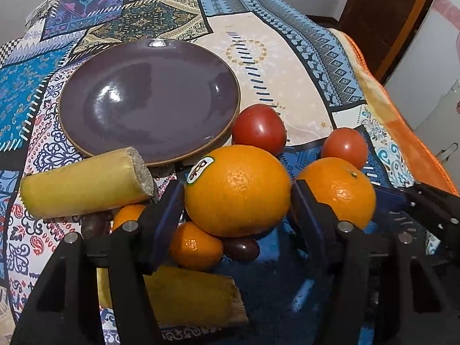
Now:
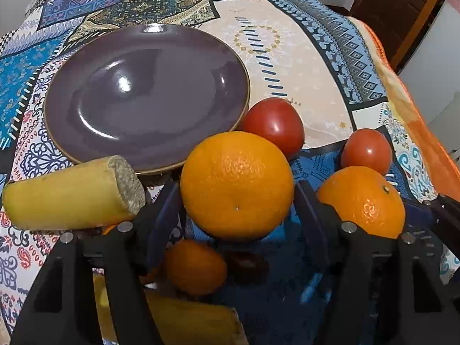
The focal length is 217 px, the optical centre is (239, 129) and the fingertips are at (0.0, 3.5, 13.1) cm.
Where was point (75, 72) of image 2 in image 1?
[85, 81]
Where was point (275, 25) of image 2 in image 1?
[262, 39]
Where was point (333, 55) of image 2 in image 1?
[314, 64]
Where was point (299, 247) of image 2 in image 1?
[287, 227]
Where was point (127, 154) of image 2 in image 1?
[137, 147]
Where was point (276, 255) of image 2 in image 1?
[266, 236]
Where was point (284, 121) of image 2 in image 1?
[269, 124]
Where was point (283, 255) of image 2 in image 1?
[273, 236]
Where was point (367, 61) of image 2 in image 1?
[347, 68]
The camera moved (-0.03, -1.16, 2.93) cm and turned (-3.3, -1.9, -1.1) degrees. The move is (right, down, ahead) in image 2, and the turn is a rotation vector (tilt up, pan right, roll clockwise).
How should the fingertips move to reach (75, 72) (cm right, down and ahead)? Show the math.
In image 1: (85, 81)
Lens distortion: too large to triangulate
Estimated depth ≈ 17.0 cm
Right of the camera ≈ -16.8 cm
Down from the camera ≈ -5.8 cm
Offset = (right, down, depth) - fingertips = (-16.8, -5.8, 17.0) - (0.0, 3.5, 13.1) = (-16.8, -9.3, 3.9) cm
Is that point where the fingertips would close? no
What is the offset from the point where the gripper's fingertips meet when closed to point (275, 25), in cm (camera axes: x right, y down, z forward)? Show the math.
In image 1: (262, 39)
Lens distortion: too large to triangulate
Estimated depth ≈ 25.1 cm
Right of the camera ≈ 4.6 cm
Down from the camera ≈ -13.2 cm
Offset = (right, down, depth) - fingertips = (4.6, -13.2, 25.1) - (0.0, 3.5, 13.1) = (4.6, -16.7, 12.0) cm
Is that point where the fingertips would close? no
